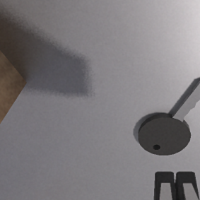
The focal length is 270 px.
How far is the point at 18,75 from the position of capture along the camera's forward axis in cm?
12.7

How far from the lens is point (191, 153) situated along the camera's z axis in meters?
0.145

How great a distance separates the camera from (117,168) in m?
0.160

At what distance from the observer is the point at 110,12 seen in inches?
4.12

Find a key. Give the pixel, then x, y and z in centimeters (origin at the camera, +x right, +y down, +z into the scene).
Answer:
(171, 126), at (3.5, 1.3, 13.1)

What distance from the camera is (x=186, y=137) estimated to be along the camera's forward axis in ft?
0.441

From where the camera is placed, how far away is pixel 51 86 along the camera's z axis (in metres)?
0.130
